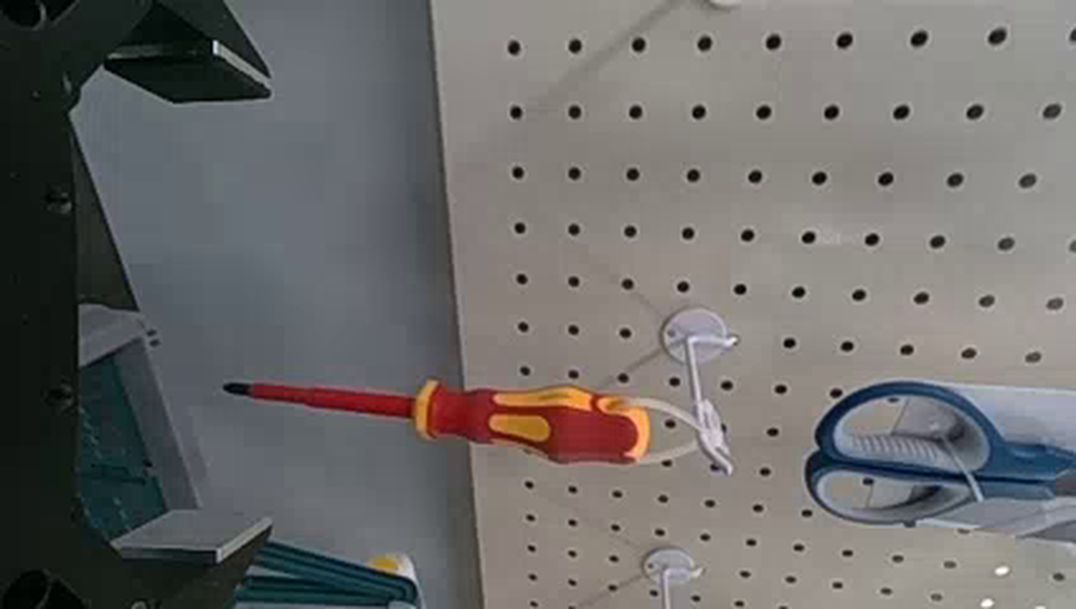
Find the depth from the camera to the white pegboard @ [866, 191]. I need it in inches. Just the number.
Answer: 10.0
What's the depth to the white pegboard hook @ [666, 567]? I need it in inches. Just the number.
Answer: 14.5
